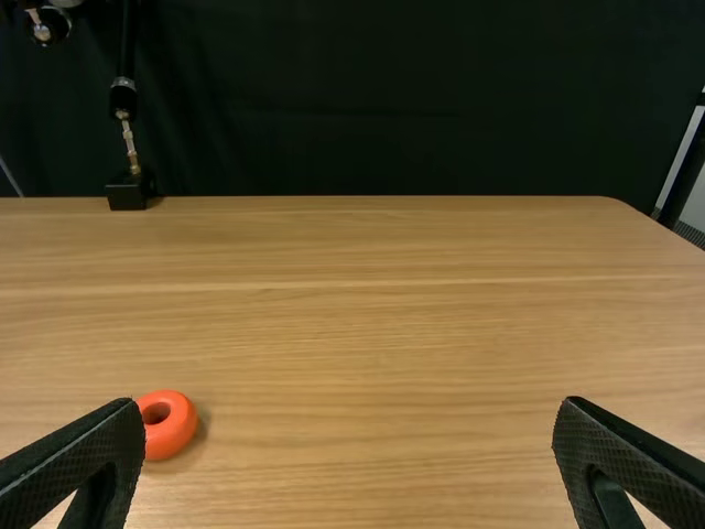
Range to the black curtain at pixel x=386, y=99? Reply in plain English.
Roughly 659 millimeters from the viewpoint.
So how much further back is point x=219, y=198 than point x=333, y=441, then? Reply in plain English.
333 millimeters behind.
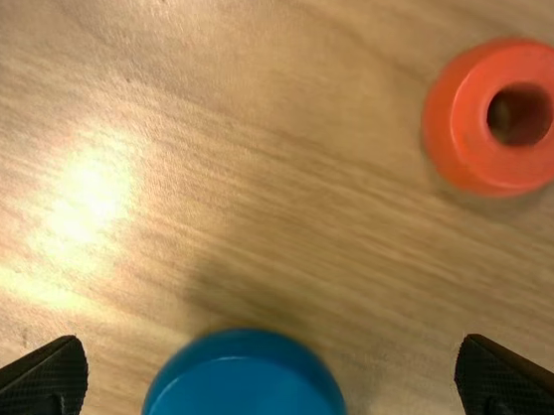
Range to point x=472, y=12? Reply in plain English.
Roughly 118 millimeters from the viewpoint.
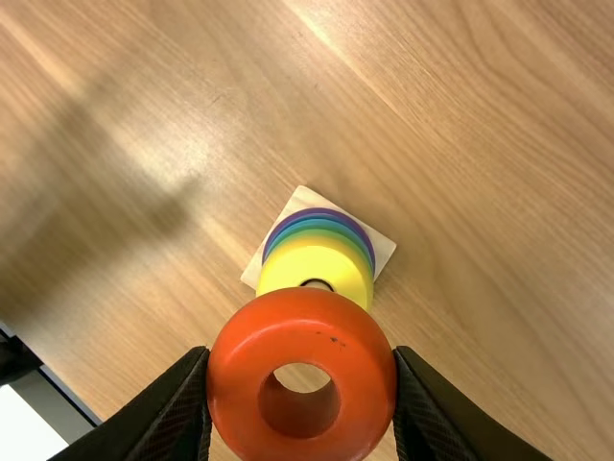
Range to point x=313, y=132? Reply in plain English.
Roughly 285 millimeters from the viewpoint.
